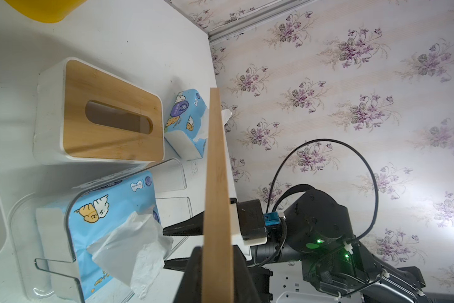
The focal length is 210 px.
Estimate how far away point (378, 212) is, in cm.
76.4
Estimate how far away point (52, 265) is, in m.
0.242
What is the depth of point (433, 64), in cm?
66.2
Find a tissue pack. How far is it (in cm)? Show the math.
Pixel: (187, 110)
Endpoints: (185, 90), (185, 159)
Span in the image = 159 − 90 = 69 px
Physical span ≈ 16.0 cm
Depth = focal length × physical span ÷ span in the image = 210 × 16.0 ÷ 69 = 48.7 cm
